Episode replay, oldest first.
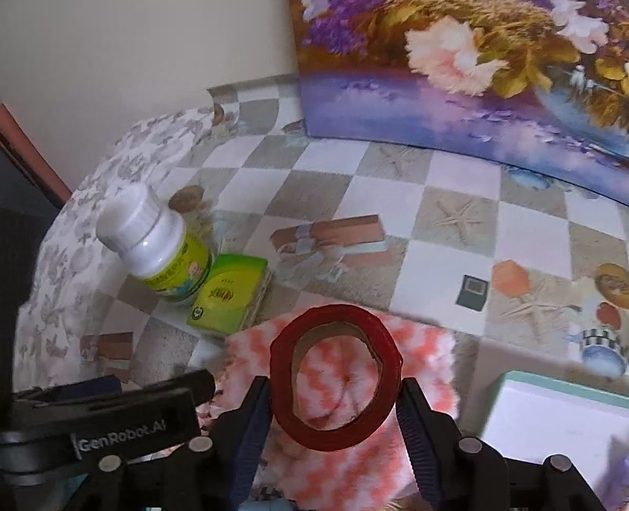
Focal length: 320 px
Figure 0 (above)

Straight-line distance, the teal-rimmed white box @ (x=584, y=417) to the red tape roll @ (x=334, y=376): 17.0 cm.
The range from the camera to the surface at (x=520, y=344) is 17.2 cm.
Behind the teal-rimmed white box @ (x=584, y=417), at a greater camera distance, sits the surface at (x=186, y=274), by 10.3 cm.
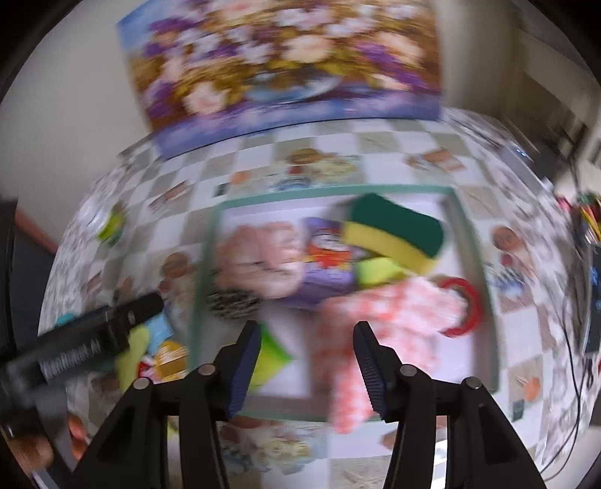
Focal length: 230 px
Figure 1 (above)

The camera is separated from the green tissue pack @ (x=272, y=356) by 18.8 cm.
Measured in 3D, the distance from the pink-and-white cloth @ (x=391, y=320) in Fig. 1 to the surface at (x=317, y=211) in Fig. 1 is 16.0 cm.
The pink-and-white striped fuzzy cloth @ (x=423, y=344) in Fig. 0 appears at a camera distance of 17.5 cm.
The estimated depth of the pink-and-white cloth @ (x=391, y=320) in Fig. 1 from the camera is 16.3 cm.
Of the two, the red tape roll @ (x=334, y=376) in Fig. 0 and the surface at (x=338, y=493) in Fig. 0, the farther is the red tape roll @ (x=334, y=376) in Fig. 0.
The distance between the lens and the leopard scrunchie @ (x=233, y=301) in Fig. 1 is 21.6 cm.
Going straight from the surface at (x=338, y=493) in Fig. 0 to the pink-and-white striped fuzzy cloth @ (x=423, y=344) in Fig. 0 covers 9.9 cm.
